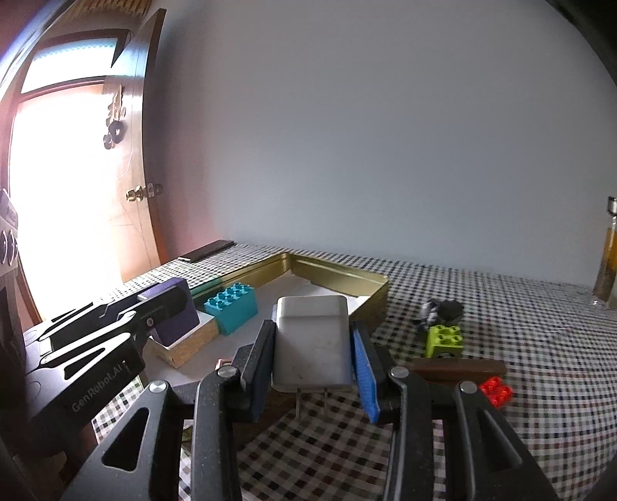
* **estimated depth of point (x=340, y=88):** 36.1 cm
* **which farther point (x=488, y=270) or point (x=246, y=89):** point (x=246, y=89)
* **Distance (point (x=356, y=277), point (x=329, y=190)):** 23.7 cm
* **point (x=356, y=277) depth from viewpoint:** 29.7 cm
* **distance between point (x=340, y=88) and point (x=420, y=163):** 21.1 cm
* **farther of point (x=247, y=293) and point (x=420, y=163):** point (x=420, y=163)
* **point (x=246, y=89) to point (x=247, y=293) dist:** 52.4 cm
